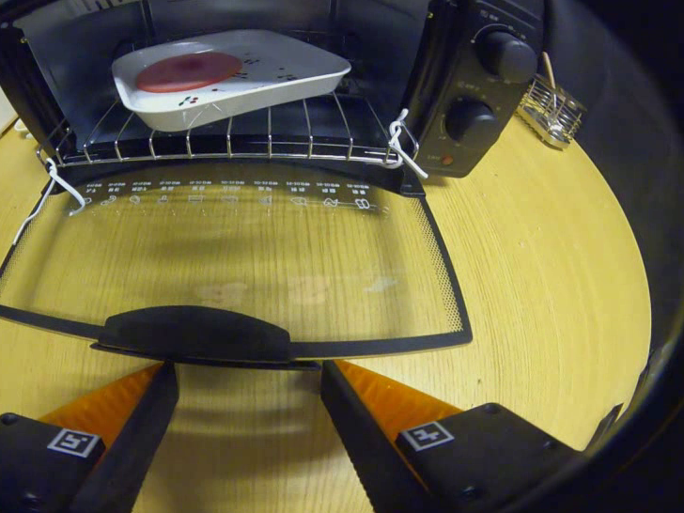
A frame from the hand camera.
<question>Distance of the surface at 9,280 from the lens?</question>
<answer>Its depth is about 12.2 centimetres.</answer>
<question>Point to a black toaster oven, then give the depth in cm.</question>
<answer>468,90, 15.3 centimetres</answer>
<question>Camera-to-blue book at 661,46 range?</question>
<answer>I can't tell, because I don't see any blue book.</answer>
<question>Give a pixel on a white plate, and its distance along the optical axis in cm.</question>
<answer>232,81, 15.8 centimetres</answer>
